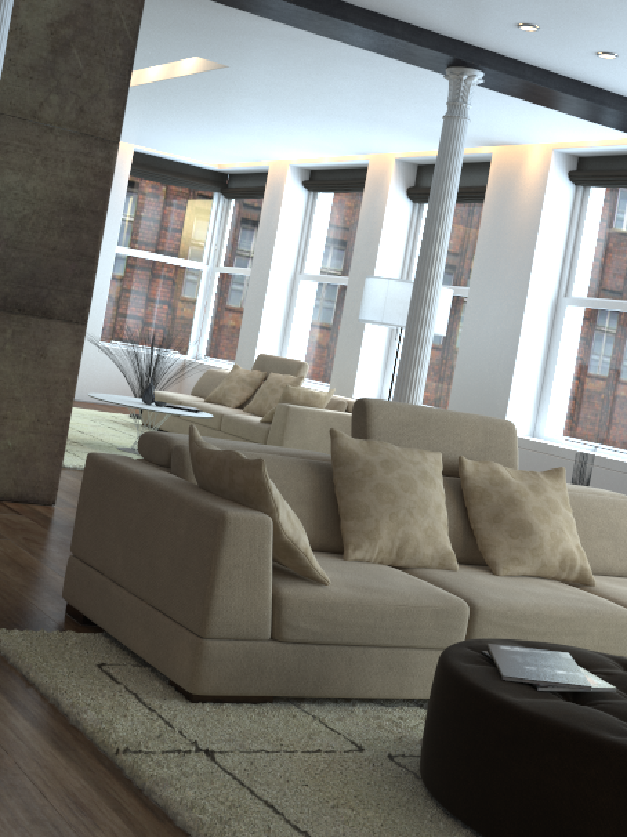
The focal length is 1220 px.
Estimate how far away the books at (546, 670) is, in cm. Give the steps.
Edge pixels: (487, 644), (592, 689)
Physical span ≈ 30.0 cm
Span in the image = √((592 - 487)² + (689 - 644)²) = 114 px
Distance = focal length × physical span / span in the image = 1220 × 30.0 / 114 = 321.1 cm
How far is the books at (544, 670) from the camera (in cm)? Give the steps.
Edge pixels: (499, 673), (614, 685)
Physical span ≈ 30.2 cm
Span in the image = √((614 - 499)² + (685 - 673)²) = 116 px
Distance = focal length × physical span / span in the image = 1220 × 30.2 / 116 = 317.6 cm
